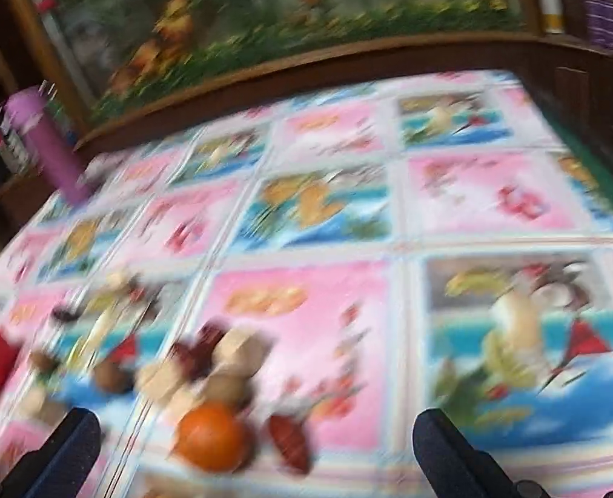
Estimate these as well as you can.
> Is the spot at pixel (443, 477) or is the spot at pixel (317, 85) the farther one from the camera?
[A] the spot at pixel (443, 477) [B] the spot at pixel (317, 85)
B
> which of the spot at pixel (12, 98) and the spot at pixel (20, 338) does the camera see from farther away
[A] the spot at pixel (12, 98) [B] the spot at pixel (20, 338)
A
> What depth does the camera see the spot at pixel (567, 297) at?
[A] 12 centimeters [B] 18 centimeters [C] 8 centimeters
B
> Relative to the camera, is the spot at pixel (180, 269) nearer than the spot at pixel (108, 478)?
[A] Yes [B] No
B
> Distance of the spot at pixel (567, 297) relative to the spot at pixel (12, 98)?
[A] 129 centimeters [B] 70 centimeters
B
